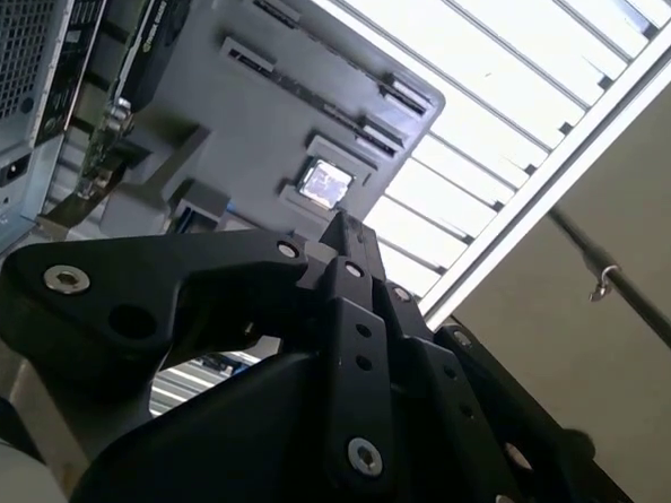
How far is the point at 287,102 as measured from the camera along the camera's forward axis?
0.332m

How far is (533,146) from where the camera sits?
1.178 feet

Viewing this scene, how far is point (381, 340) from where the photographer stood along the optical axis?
92 mm

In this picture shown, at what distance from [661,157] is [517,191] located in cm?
109.9

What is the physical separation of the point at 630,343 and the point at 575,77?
1.583m

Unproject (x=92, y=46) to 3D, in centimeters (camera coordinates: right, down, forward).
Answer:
(-17.4, -14.6, 31.6)

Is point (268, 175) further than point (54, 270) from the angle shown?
Yes

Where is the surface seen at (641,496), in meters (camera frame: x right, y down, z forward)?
(1.451, 1.165, 2.100)

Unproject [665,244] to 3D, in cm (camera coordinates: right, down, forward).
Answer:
(99.4, -2.0, 133.0)

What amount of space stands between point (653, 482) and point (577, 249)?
2139 millimetres

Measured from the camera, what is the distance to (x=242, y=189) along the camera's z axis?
36.9 cm

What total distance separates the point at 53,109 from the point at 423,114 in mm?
261

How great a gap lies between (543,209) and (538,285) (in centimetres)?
116.6

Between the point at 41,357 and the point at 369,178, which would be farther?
the point at 369,178

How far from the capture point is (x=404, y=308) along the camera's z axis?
11.8cm

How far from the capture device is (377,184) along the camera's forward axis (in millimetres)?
366

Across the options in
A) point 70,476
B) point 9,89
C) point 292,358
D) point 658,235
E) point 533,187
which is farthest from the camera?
point 658,235

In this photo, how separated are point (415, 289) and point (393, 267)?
0.113ft

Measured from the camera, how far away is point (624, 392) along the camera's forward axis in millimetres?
1712

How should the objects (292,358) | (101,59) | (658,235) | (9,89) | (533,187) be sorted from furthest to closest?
(658,235) → (533,187) → (101,59) → (9,89) → (292,358)

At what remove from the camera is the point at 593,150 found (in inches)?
14.02

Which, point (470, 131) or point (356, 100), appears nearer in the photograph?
point (356, 100)

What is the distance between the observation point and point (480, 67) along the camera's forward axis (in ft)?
1.075
